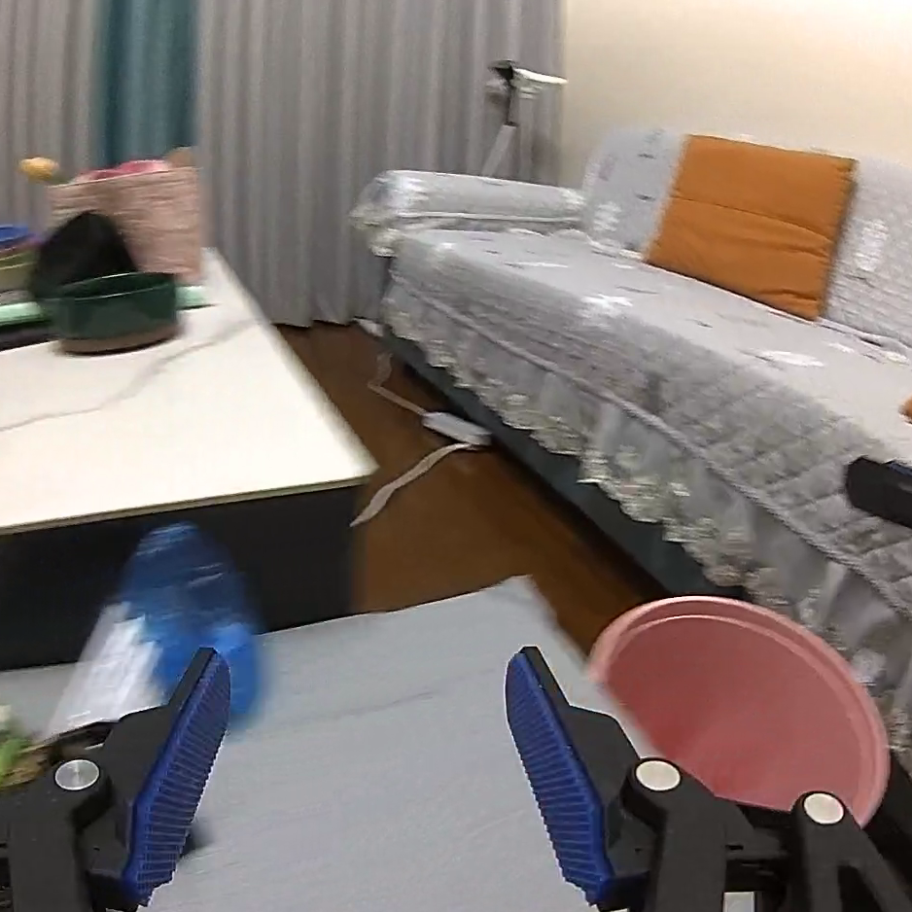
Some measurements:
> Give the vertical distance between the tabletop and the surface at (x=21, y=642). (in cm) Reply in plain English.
The surface at (x=21, y=642) is 2.2 cm above the tabletop.
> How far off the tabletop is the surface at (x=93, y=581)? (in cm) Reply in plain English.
The surface at (x=93, y=581) is 5.7 cm above the tabletop.
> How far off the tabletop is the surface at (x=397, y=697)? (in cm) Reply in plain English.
Relative to the tabletop, the height of the surface at (x=397, y=697) is 0.0 cm.
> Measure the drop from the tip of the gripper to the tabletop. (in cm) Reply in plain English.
The tool tip's height over the tabletop is 15.7 cm.
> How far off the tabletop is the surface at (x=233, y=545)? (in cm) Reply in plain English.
Relative to the tabletop, the height of the surface at (x=233, y=545) is 6.7 cm.
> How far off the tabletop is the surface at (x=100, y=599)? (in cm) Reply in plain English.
Measured up from the tabletop, the surface at (x=100, y=599) is at 4.5 cm.
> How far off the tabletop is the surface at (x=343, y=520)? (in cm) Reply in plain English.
Relative to the tabletop, the height of the surface at (x=343, y=520) is 7.1 cm.
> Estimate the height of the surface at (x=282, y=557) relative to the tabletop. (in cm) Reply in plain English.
The surface at (x=282, y=557) is 5.3 cm above the tabletop.
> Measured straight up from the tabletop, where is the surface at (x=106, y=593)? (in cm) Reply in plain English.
Measured up from the tabletop, the surface at (x=106, y=593) is at 4.8 cm.
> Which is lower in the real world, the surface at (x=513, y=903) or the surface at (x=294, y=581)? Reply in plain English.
The one that's lower is the surface at (x=513, y=903).
